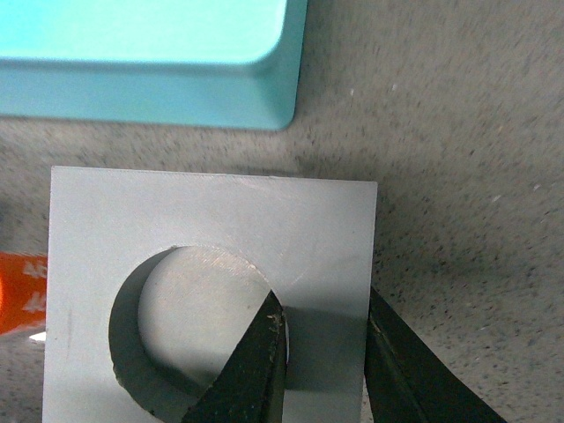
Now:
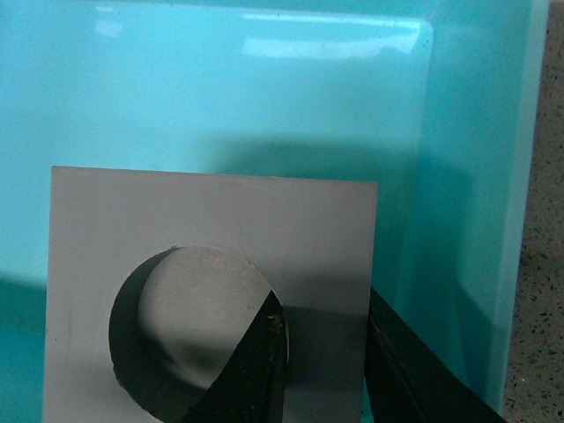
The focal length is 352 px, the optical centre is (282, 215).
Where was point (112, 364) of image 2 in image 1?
moved
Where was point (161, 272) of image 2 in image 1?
moved
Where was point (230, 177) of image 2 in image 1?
moved
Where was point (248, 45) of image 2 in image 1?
out of view
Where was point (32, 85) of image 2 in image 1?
out of view
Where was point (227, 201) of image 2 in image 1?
moved
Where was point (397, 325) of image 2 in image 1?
on the gripper
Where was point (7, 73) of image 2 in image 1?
out of view
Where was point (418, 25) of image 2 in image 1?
out of view
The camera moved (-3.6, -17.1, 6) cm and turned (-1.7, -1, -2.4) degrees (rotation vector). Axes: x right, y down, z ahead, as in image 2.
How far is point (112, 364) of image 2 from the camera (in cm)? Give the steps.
In image 1: it moved, so can't triangulate
Estimated depth: about 9.4 cm
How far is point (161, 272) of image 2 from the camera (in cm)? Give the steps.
In image 1: it moved, so can't triangulate
Estimated depth: about 10.2 cm
